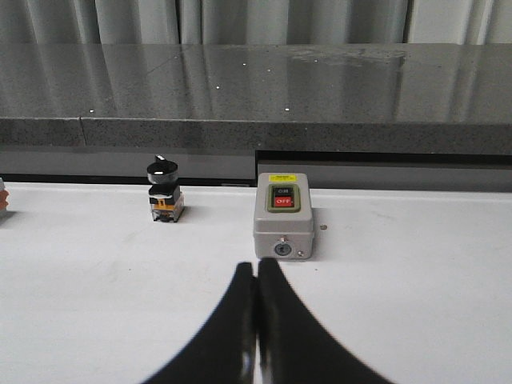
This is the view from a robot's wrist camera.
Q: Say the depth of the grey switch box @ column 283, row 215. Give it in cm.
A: 38.3
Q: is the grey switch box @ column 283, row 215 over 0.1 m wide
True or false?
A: false
